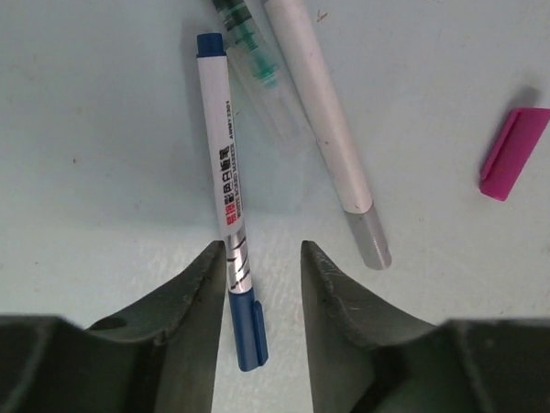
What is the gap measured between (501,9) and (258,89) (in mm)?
102

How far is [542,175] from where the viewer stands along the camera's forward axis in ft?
0.598

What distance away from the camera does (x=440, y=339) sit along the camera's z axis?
40mm

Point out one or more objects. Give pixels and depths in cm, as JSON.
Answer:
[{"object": "uncapped green pen", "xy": [244, 38], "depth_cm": 13.6}, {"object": "white pen", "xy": [228, 175], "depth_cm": 14.7}, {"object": "loose pink cap", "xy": [516, 153], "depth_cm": 16.6}, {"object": "grey-capped pen", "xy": [322, 120], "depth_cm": 14.9}, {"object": "blue cap", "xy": [248, 331], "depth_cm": 17.1}]

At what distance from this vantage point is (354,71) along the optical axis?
0.498 feet

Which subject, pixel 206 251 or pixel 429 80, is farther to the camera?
pixel 429 80

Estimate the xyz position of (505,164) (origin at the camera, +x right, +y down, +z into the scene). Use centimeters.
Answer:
(9.8, -1.8, 16.8)

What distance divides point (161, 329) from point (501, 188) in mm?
158

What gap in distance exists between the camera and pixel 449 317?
0.200 meters

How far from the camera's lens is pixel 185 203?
15.8 centimetres

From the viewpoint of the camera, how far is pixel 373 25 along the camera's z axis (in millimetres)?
148

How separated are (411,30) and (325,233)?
8.8cm

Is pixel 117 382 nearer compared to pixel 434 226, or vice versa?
pixel 117 382

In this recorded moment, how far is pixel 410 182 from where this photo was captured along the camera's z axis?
17.2cm

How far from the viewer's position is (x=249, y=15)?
0.135 m

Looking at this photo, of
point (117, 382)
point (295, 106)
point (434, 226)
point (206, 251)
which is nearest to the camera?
point (117, 382)

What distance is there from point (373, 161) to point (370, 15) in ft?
0.184

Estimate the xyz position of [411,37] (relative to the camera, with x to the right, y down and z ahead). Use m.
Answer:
(0.053, -0.065, 0.152)
